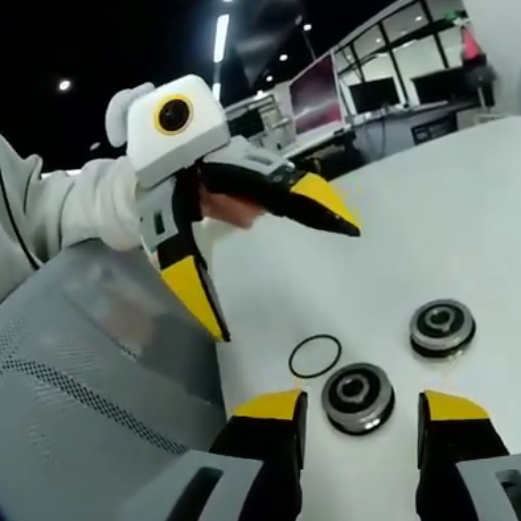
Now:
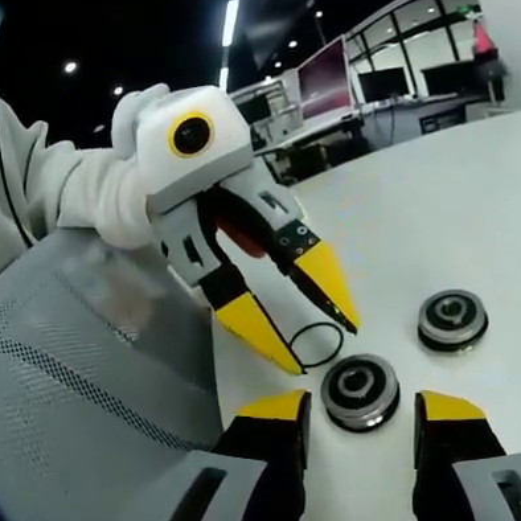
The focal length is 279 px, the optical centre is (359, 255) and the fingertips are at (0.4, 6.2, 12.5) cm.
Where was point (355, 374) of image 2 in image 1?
[351, 382]
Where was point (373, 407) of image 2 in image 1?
[369, 411]
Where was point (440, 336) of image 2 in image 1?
[430, 343]
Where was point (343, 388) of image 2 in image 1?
[341, 394]
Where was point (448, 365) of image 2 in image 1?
[440, 370]
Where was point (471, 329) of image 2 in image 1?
[459, 336]
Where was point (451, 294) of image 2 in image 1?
[440, 303]
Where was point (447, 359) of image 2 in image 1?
[438, 364]
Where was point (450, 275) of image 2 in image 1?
[441, 283]
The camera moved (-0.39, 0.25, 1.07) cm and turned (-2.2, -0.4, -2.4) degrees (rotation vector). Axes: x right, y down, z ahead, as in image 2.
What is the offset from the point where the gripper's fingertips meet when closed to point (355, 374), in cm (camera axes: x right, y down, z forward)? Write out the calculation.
Same point in image 1: (351, 382)
Lens distortion: small
With the camera's turn undone = (351, 382) rotated by (2.2, 0.4, 2.4) degrees = (348, 369)
Parallax in x = 348 − 355 = -7 px, too small to triangulate
Depth by eye ≈ 14.0 cm
Right of the camera ≈ -0.2 cm
Down from the camera ≈ 6.4 cm
From the fingertips = (right, down, depth) − fingertips = (-0.2, 6.4, 14.0) − (0.4, 6.2, 12.5) = (-0.6, 0.2, 1.5) cm
If I closed now, would that point be between the fingertips? maybe
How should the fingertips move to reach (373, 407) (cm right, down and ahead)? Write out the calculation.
Same point in image 1: (369, 411)
Lens distortion: too large to triangulate
Depth by eye ≈ 12.2 cm
Right of the camera ≈ 0.7 cm
Down from the camera ≈ 7.5 cm
From the fingertips = (right, down, depth) − fingertips = (0.7, 7.5, 12.2) − (0.4, 6.2, 12.5) = (0.3, 1.3, -0.3) cm
If I closed now, would that point be between the fingertips? maybe
